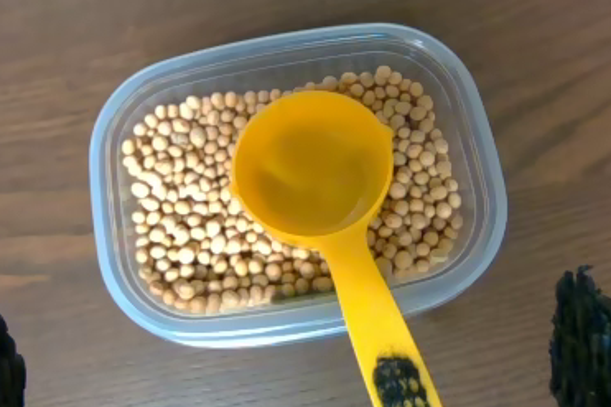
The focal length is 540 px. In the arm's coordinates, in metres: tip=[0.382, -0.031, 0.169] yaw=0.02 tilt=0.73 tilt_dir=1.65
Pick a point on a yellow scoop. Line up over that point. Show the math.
Yellow scoop: at (325, 190)
Spot straight below the gripper: (282, 340)
Offset right in the image ~ 0.018 m
Offset up in the image ~ 0.062 m
Image right, in the arm's axes = (cos(yaw), sin(yaw)) = (cos(0.02), sin(0.02)) = (1.000, 0.020)
Image up, in the arm's axes = (-sin(yaw), cos(yaw)) = (-0.020, 1.000)
Move = offset right * image right + offset up * image up = 0.018 * (1.000, 0.020) + 0.062 * (-0.020, 1.000) = (0.017, 0.062) m
Goal = tip + move = (0.382, -0.031) + (0.017, 0.062) = (0.399, 0.031) m
Length of the move = sqrt(0.017**2 + 0.062**2) = 0.064 m
Lined up to begin with (within 0.02 m)? 0.064 >= 0.02, so no
